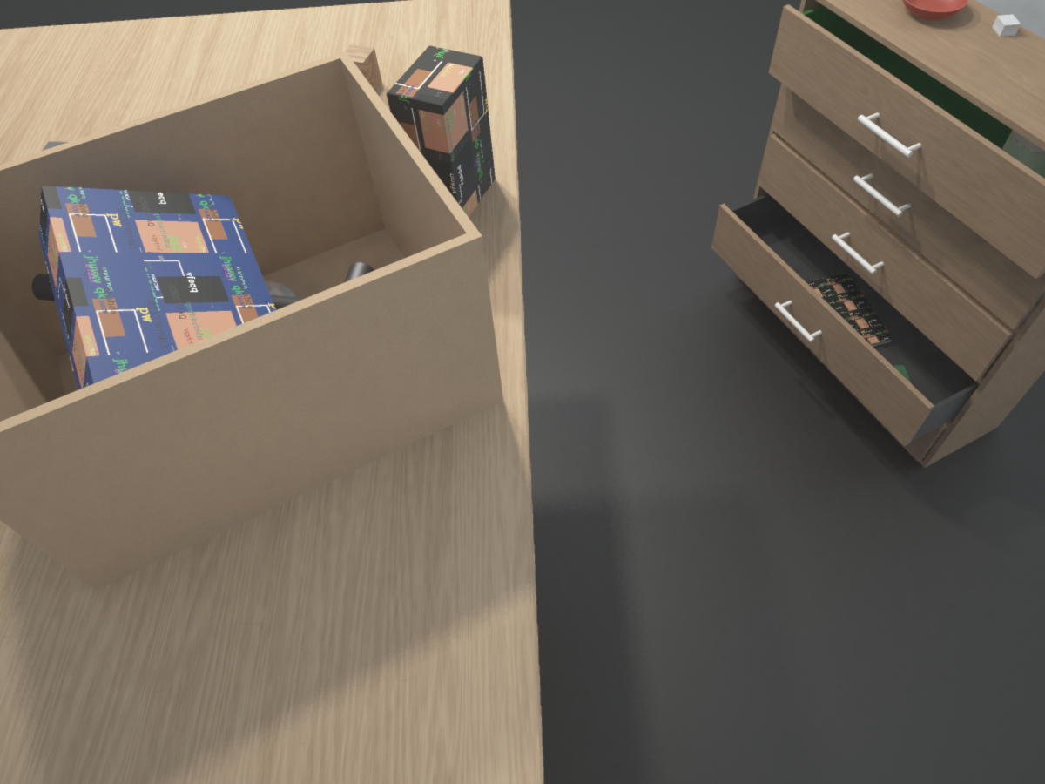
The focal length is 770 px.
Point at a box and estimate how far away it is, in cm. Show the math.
Position in the image: (144, 273)
Edge pixels: (53, 290), (237, 216)
Size in pixels = √((237 - 53)² + (290 - 216)²) = 198 px
Real size ≈ 16.5 cm
Distance from the camera = focal length × real size / size in pixels = 770 × 16.5 / 198 = 64.2 cm
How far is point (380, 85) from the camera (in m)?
1.09
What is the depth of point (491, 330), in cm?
67.1
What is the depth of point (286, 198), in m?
0.82
